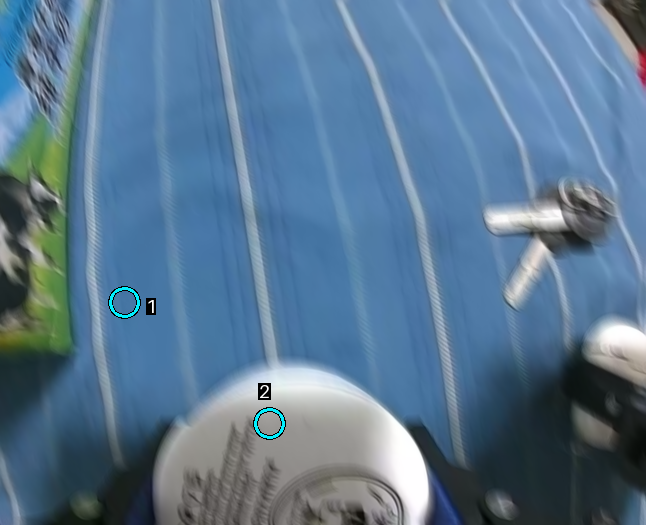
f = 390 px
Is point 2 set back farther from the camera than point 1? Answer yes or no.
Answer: no
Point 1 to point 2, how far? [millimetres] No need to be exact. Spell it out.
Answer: ninety-two millimetres
